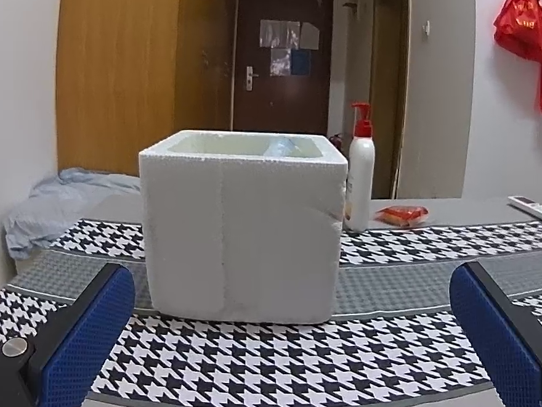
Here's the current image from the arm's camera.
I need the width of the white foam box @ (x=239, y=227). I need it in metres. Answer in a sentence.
The breadth of the white foam box @ (x=239, y=227) is about 0.175 m.
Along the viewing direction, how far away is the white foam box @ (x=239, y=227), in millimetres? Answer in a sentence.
The white foam box @ (x=239, y=227) lies at roughly 317 mm from the camera.
